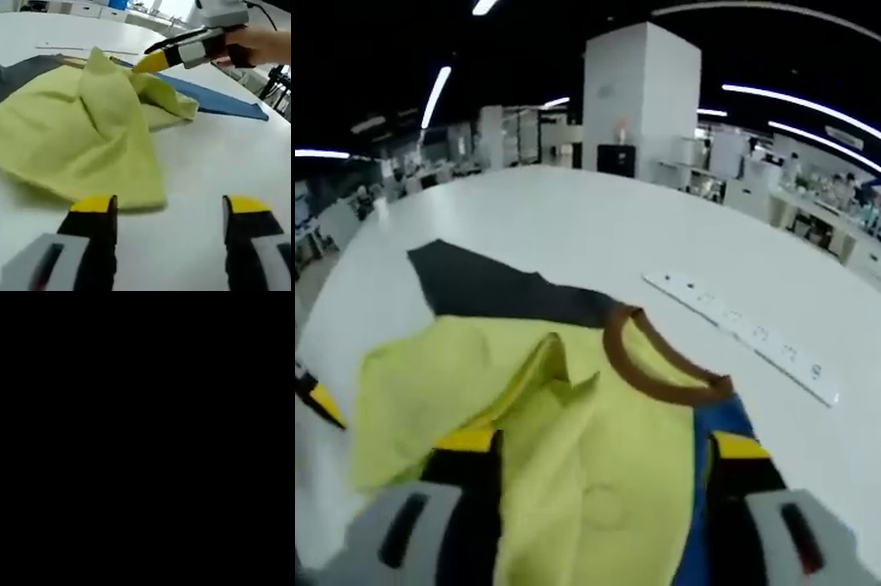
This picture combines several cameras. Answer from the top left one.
Next, the distance between the blue template near (227, 100) and the point at (241, 0). Answer in inches. Reply in plain English.
Estimated: 11.7 inches.
The point at (32, 8) or the blue template near (227, 100): which one is farther away from the camera? Reply in plain English.
The point at (32, 8), it's more distant.
Need depth of the point at (278, 159) from the camera. Answer in inches. Reply in plain English.
Somewhere near 11.6 inches.
Give the depth of the yellow-green garment near (71, 133) relative to the camera. Answer in inches. Reply in plain English.
About 7.4 inches.
Estimate the distance between the camera and the point at (87, 111). Answer in inches. Reply in plain English.
The depth is 8.3 inches.
For this image, determine the depth of the point at (277, 125). Answer in inches. Reply in plain English.
Depth: 17.9 inches.
